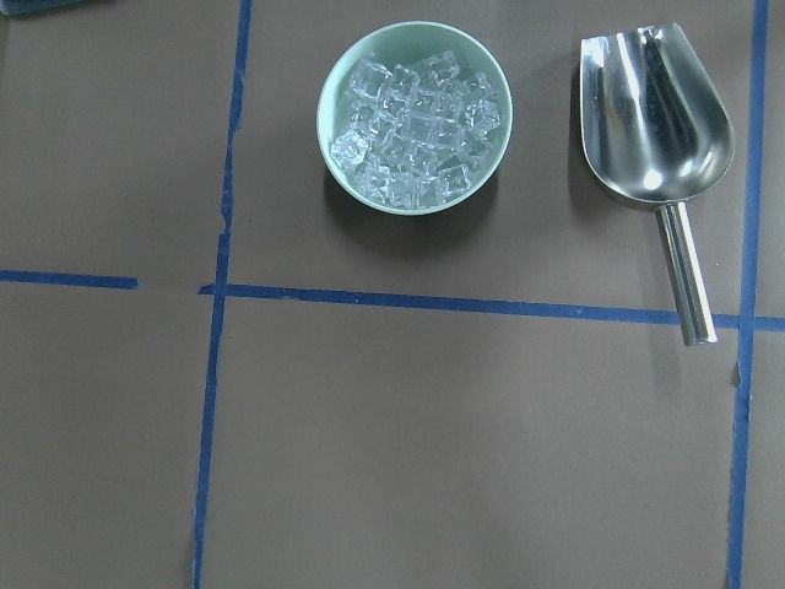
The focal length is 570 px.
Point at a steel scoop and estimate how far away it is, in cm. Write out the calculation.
Location: (655, 125)
Endpoints: (625, 202), (732, 149)
Size in the image = √((732 − 625)² + (202 − 149)²) = 119 px
Physical size ≈ 8.0 cm
Depth = focal length × physical size ÷ size in the image = 570 × 8.0 ÷ 119 = 38.3 cm
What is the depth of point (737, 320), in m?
0.413
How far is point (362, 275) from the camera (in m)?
0.449
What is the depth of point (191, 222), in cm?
46.8
